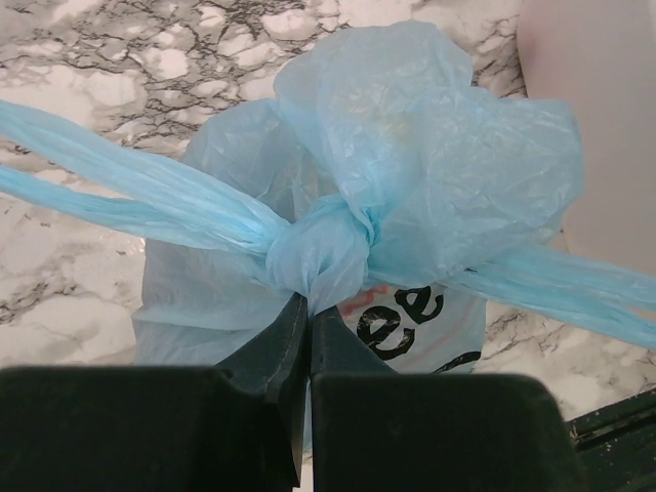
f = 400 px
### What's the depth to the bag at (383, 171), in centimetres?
12.9 cm.

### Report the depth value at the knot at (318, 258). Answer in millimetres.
130 mm.

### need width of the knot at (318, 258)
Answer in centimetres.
3.3 cm.

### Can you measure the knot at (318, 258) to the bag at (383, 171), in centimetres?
3.5 cm.

